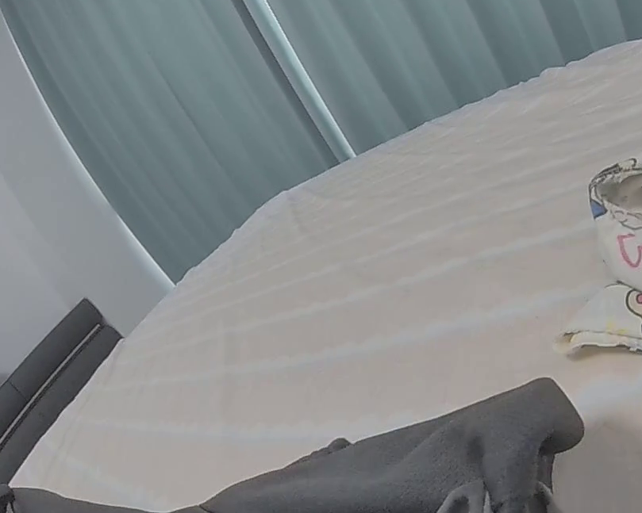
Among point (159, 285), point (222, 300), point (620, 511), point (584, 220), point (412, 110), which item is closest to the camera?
point (620, 511)

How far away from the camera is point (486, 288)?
0.28m

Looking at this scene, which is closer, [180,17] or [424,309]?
[424,309]

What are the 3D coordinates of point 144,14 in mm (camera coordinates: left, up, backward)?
(814, 986, -1666)

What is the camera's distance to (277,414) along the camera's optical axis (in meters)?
0.32

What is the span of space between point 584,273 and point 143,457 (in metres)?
0.46

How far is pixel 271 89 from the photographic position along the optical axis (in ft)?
5.34

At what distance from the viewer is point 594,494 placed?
4.62 inches

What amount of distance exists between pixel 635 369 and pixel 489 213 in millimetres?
253

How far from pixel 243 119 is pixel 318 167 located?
38.7 cm

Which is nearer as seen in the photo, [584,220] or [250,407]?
[584,220]

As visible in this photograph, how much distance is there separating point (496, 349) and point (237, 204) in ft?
6.31

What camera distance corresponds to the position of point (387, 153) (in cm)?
101.8

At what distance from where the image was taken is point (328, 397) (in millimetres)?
297

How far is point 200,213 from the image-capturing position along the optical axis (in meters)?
2.21

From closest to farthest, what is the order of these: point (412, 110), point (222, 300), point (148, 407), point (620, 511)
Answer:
point (620, 511)
point (148, 407)
point (222, 300)
point (412, 110)

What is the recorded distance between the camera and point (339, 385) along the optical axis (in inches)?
11.80

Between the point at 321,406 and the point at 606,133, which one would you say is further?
the point at 606,133

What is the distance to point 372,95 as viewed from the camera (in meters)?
1.44

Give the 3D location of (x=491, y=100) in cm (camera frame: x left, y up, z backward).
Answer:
(-37.4, 37.3, -87.1)

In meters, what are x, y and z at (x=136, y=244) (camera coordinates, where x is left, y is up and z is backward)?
(1.112, 0.073, -2.545)

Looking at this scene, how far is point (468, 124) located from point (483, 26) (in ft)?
1.98

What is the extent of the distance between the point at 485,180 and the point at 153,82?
1.82m
